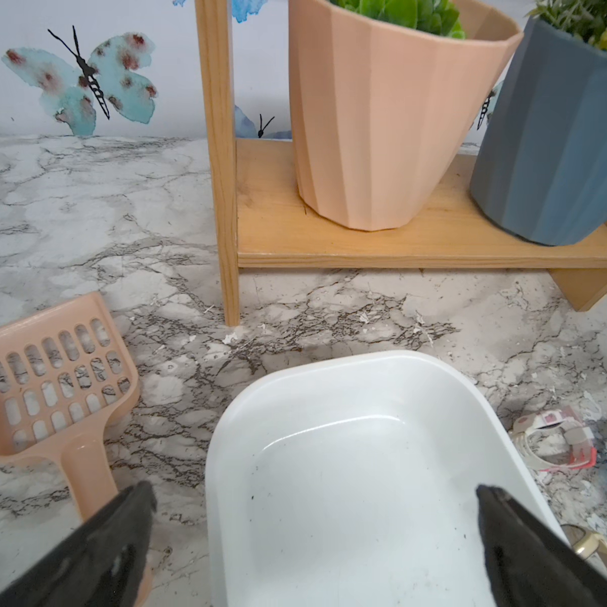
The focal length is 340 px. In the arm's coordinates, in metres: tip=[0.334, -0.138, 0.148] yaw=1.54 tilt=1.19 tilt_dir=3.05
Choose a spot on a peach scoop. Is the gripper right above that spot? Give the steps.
Peach scoop: pixel (52, 378)
Spot straight below the gripper: (279, 566)
Gap right in the image ≈ -0.166 m
Gap up in the image ≈ 0.101 m
Image right, in the arm's axes = (cos(yaw), sin(yaw)) = (cos(1.54), sin(1.54)) = (0.031, 1.000)
Image up, in the arm's axes = (-sin(yaw), cos(yaw)) = (-1.000, 0.031)
Move = gap right * image right + gap up * image up = -0.166 * (0.031, 1.000) + 0.101 * (-1.000, 0.031) = (-0.106, -0.163) m
Target = tip + move = (0.334, -0.138) + (-0.106, -0.163) = (0.228, -0.301) m
Length of the move = sqrt((-0.106)^2 + (-0.163)^2) = 0.194 m
Lined up (within 0.02 m)? 0.194 >= 0.02, so no
